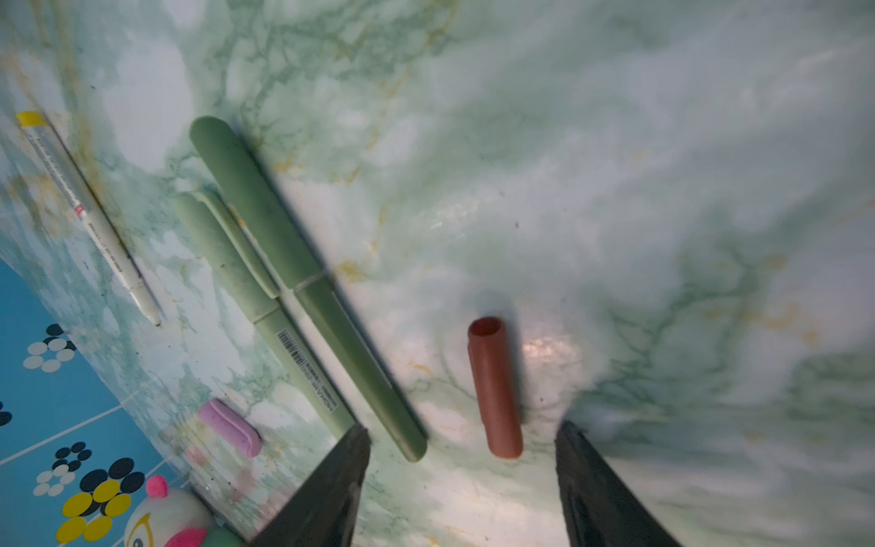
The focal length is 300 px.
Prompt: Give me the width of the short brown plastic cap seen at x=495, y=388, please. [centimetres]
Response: About 1.1 cm across.

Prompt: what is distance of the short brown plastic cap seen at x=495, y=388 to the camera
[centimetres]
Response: It's 8.9 cm away.

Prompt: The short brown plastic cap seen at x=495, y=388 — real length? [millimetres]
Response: That's around 45 mm.

